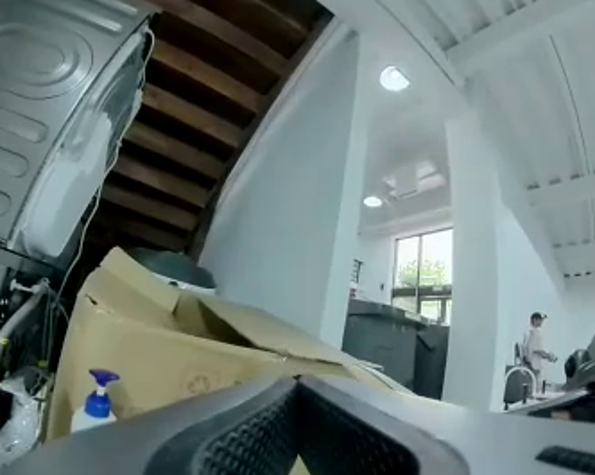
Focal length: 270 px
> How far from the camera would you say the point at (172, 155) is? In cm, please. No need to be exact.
167
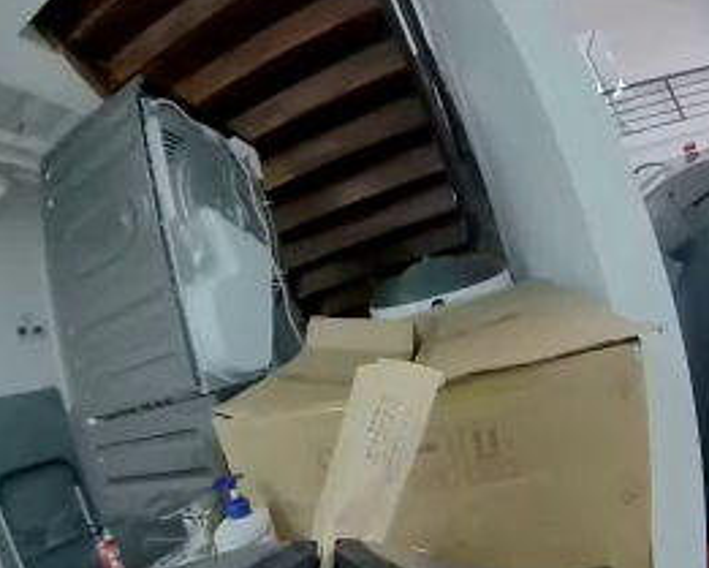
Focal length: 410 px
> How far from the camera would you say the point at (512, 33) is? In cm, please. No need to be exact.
62
